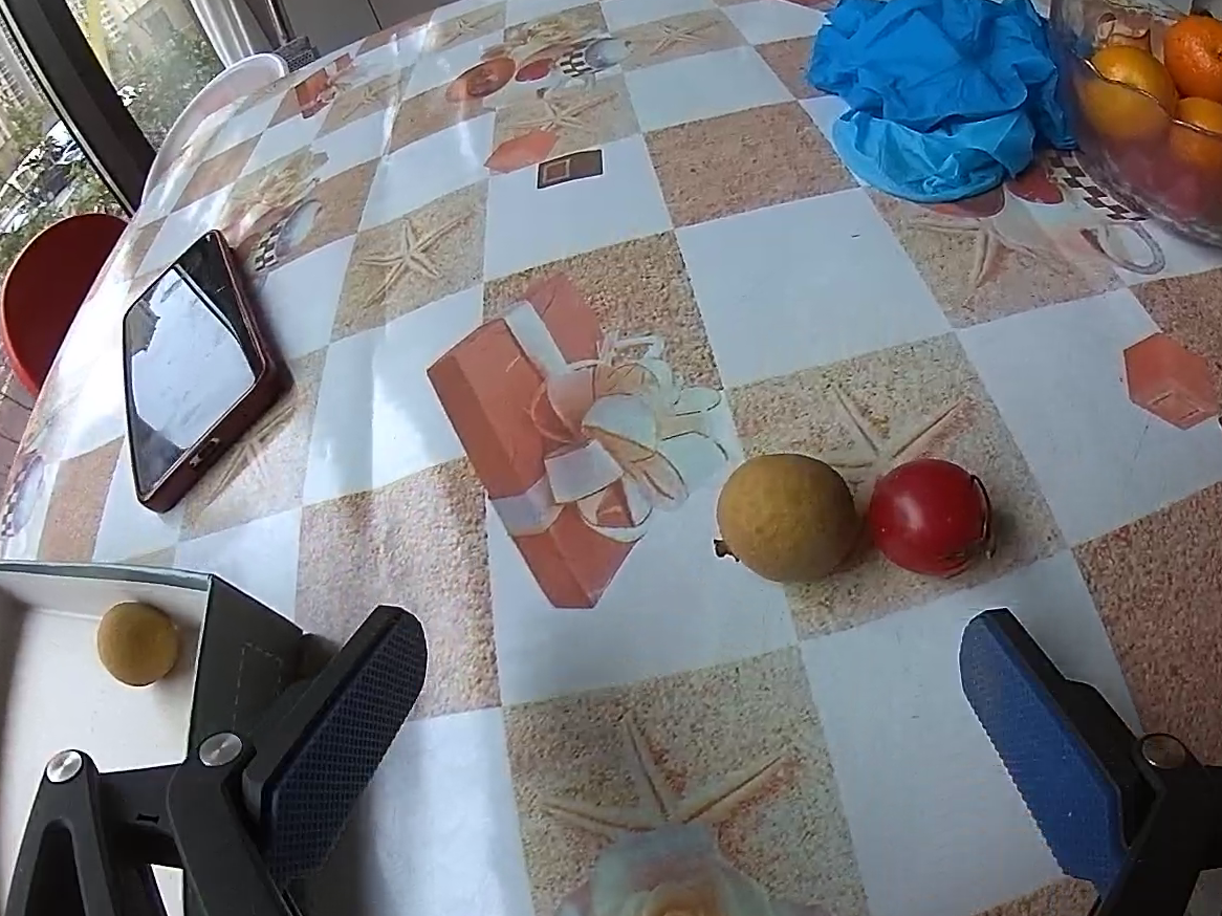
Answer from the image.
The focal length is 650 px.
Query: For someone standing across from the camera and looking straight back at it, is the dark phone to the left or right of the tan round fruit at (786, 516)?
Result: Right
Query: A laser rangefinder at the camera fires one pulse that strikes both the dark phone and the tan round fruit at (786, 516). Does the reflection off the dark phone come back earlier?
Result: No
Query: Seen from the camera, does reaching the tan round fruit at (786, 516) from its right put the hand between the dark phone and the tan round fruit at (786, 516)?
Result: No
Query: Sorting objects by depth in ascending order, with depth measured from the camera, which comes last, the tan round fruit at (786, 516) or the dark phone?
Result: The dark phone
